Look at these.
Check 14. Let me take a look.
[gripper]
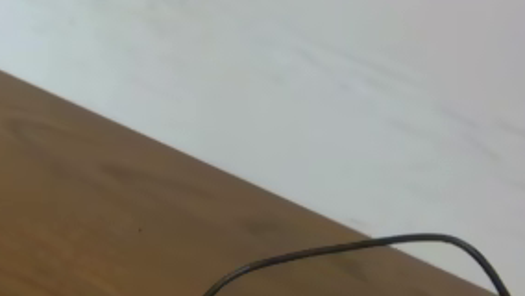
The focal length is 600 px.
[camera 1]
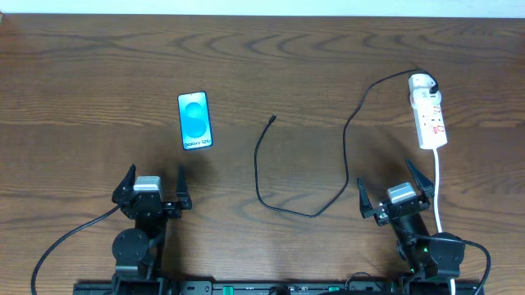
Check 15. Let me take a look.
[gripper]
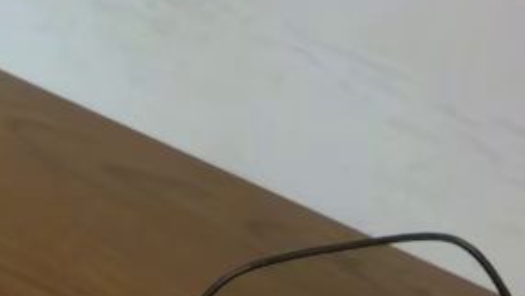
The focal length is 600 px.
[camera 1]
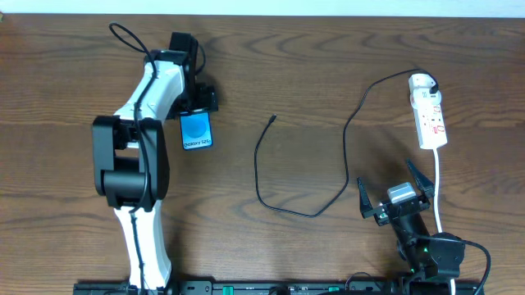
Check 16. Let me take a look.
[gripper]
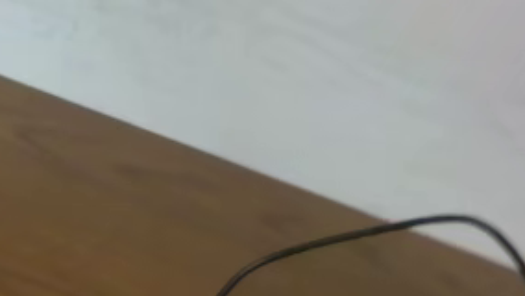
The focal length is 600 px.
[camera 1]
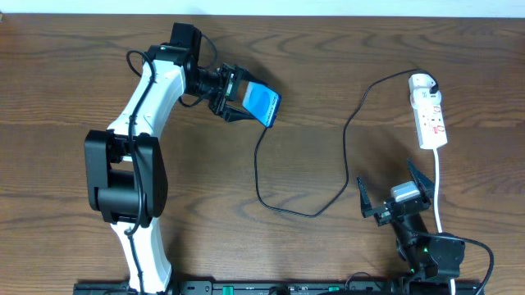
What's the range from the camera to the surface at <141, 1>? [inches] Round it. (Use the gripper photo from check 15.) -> 23
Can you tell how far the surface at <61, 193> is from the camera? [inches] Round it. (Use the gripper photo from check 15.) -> 18
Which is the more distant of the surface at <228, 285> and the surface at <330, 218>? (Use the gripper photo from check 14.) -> surface at <330, 218>
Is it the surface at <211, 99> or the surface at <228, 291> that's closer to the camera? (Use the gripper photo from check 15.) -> surface at <228, 291>
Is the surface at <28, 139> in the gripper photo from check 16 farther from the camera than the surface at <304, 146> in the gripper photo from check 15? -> No
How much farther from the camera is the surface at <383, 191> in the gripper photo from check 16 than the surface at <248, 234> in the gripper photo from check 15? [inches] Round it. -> 4
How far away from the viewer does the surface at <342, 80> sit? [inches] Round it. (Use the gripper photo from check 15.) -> 23
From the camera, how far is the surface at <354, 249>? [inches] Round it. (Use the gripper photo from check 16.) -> 22
